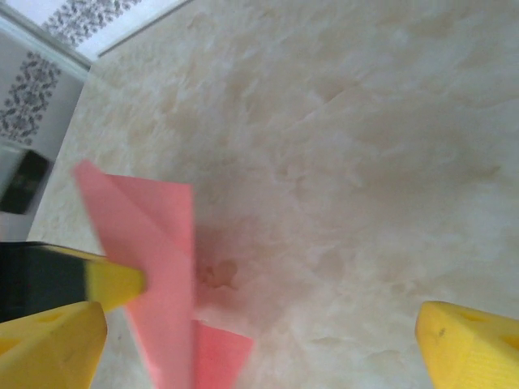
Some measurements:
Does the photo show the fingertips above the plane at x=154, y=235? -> no
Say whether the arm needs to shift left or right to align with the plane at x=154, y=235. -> left
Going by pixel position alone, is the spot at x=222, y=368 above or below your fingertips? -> below
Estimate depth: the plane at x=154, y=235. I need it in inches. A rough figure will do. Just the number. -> 9
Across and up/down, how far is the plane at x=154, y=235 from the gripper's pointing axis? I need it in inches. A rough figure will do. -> 3 left and 2 down
